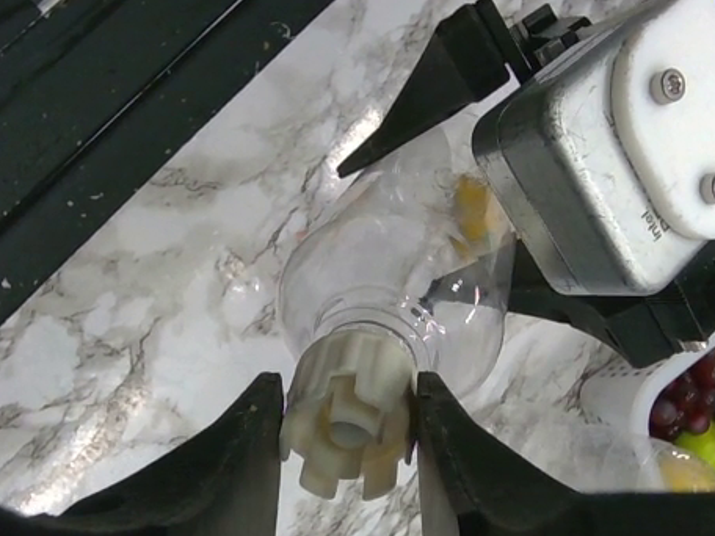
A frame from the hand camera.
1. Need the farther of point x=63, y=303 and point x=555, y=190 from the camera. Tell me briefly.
Point x=63, y=303 lies farther out.
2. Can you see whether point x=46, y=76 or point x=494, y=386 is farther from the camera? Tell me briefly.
I'd go with point x=494, y=386.
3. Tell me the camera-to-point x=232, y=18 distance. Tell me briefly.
It's about 39.6 cm away.
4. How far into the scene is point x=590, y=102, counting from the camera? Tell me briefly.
Estimated at 10.1 cm.
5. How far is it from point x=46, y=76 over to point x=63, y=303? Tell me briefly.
About 12.9 cm apart.
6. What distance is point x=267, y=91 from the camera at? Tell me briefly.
Estimated at 40.3 cm.
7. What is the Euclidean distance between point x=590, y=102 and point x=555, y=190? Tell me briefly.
Estimated: 1.5 cm.
